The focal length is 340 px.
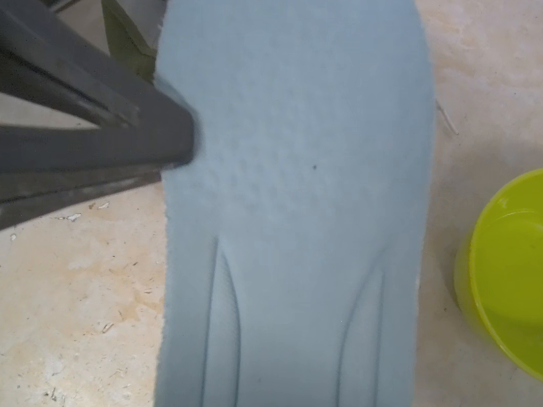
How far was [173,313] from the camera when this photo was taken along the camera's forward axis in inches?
3.35

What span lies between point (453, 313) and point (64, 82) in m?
0.235

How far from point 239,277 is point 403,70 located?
2.73 inches

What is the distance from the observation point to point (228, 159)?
95 millimetres

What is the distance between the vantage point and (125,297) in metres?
0.223

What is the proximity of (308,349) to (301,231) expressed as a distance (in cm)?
2.8

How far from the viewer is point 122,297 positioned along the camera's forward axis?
0.731 ft

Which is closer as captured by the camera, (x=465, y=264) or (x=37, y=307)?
(x=465, y=264)

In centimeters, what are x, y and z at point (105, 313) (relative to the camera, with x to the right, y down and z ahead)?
(-10.9, 6.8, 22.0)

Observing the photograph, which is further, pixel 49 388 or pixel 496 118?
pixel 496 118

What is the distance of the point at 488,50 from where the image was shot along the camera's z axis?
0.273m

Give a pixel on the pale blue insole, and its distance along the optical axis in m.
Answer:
[292, 186], 0.092 m

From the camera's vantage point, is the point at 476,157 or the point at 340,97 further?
the point at 476,157

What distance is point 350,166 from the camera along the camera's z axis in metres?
0.093

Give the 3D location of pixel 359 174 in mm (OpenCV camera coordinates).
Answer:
(24, -7, 92)

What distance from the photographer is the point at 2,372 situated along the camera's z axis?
21.0cm

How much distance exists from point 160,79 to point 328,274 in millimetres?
69

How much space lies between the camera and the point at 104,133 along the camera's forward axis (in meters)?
0.081
